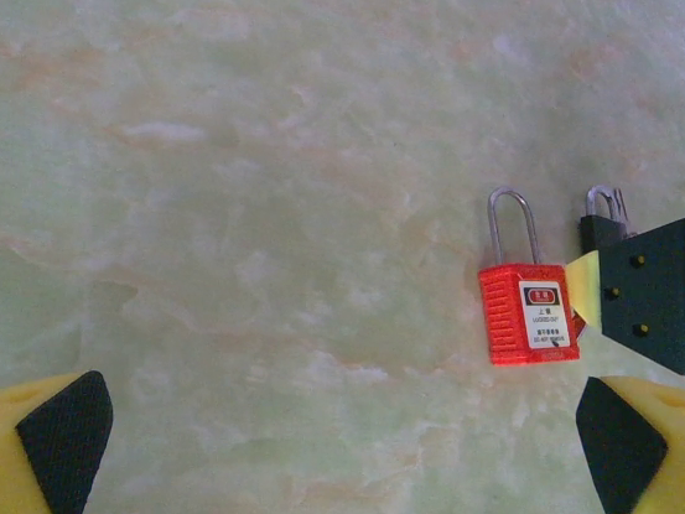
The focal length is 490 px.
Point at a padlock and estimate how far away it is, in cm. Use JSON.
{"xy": [525, 295], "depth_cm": 22.1}
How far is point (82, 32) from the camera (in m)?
0.18
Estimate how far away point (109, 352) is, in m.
0.16
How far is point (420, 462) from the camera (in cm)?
19.6
